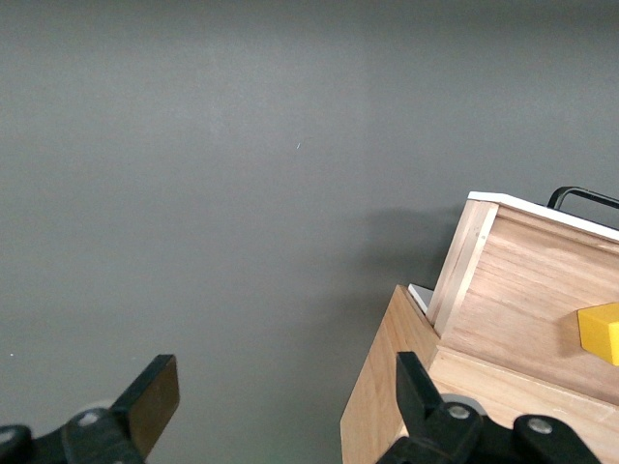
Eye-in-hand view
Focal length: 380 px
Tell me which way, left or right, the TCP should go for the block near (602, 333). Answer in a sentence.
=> The lateral correction needed for the block near (602, 333) is to the right.
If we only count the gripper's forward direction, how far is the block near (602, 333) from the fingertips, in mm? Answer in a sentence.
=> Counting only the direction the gripper points, the block near (602, 333) is ahead of the jaw tips by 238 millimeters.
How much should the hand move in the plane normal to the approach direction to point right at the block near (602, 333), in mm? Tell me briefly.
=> It's 326 millimeters right and 65 millimeters down.
